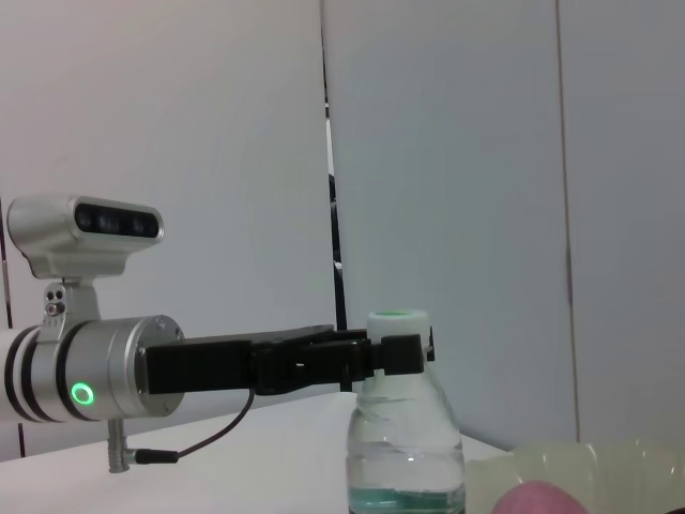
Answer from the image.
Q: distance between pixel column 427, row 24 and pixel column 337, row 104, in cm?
20.6 centimetres
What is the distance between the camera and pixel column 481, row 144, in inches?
25.3 inches
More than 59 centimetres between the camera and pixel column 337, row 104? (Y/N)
Y
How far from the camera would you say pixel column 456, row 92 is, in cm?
66.6 centimetres
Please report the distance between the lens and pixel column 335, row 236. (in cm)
89.8 centimetres
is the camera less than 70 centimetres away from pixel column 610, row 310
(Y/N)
Y
